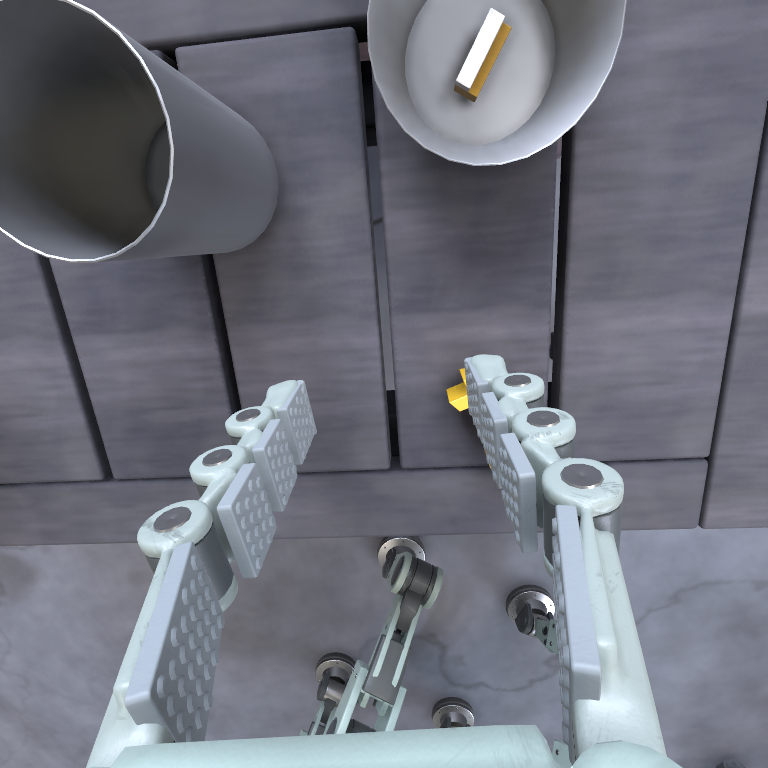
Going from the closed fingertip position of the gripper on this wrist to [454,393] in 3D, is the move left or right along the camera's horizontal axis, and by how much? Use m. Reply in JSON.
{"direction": "right", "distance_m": 0.043}

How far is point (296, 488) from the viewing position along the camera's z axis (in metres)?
0.32

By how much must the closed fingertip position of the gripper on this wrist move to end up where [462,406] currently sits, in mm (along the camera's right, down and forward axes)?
(47, 2, 118)

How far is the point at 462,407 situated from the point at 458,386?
22 mm

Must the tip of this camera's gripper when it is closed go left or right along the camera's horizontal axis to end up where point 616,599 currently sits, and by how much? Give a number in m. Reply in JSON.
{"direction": "right", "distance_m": 0.036}

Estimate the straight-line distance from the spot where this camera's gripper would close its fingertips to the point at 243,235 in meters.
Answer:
0.15

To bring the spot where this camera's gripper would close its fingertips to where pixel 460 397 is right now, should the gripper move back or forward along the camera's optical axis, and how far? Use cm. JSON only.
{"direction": "forward", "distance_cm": 11.7}

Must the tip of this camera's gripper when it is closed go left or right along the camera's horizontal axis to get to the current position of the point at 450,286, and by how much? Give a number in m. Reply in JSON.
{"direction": "right", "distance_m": 0.040}

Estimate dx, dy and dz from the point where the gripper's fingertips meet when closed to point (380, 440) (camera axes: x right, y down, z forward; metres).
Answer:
(-0.003, 0.027, 0.157)

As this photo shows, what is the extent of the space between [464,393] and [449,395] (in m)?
0.01

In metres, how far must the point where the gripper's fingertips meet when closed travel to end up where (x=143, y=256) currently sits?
0.12

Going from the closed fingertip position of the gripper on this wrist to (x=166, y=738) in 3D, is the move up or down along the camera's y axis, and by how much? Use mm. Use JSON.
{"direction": "down", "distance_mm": 39}

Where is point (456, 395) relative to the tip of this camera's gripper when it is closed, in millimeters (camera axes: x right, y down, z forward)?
(44, -5, 123)

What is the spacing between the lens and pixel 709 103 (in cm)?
23.4

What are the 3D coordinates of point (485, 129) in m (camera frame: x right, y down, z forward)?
(0.056, -0.139, 0.243)

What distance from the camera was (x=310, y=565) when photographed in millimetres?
896

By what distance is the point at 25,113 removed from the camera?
17.6 centimetres

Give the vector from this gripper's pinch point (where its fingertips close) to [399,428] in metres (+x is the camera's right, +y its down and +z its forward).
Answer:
(0.010, 0.019, 0.154)

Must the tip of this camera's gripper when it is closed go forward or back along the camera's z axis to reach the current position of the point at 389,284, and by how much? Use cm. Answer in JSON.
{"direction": "forward", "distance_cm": 12.4}
